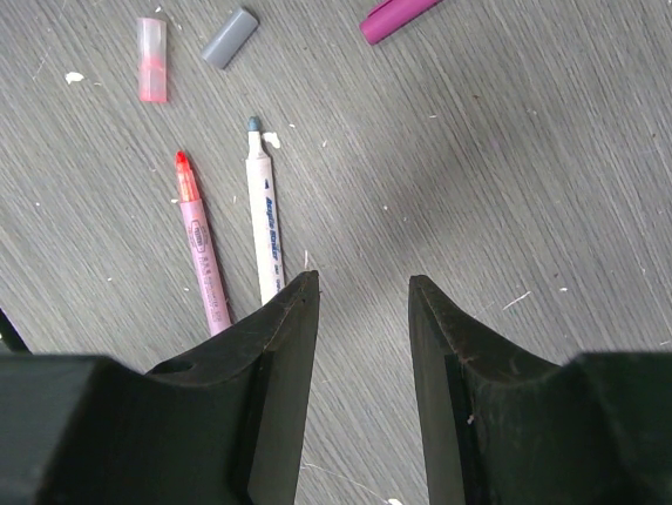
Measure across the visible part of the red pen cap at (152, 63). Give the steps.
Physical size: about 3.8 cm
Opposite edges: (152, 19), (152, 101)
Apparent size = 101 - 19 = 82 px
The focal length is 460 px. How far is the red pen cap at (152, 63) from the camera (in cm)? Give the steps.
Depth = focal length * physical size / apparent size = 460 * 3.8 / 82 = 21.3 cm
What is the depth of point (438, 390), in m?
0.084
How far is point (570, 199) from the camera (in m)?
0.232
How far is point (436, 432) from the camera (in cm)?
8.7
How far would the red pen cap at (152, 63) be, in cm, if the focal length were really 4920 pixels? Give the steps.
Depth = focal length * physical size / apparent size = 4920 * 3.8 / 82 = 228.0 cm
